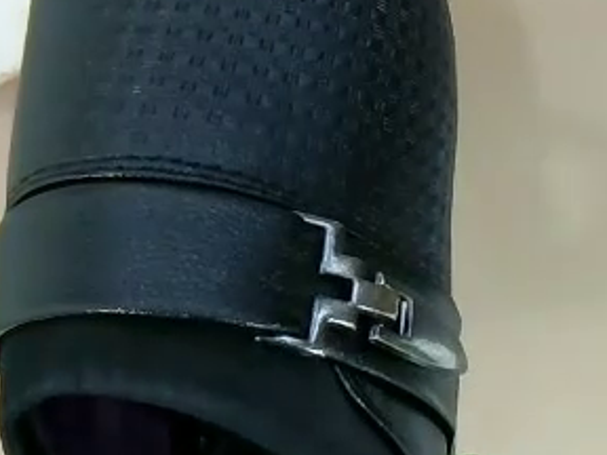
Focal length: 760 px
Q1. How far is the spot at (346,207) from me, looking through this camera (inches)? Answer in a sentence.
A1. That's 4.6 inches.

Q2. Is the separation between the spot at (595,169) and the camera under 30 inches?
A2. Yes.

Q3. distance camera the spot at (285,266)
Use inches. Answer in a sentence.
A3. It's 4.2 inches away.

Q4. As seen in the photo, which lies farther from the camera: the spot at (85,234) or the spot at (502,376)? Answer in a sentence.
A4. The spot at (502,376) is farther.

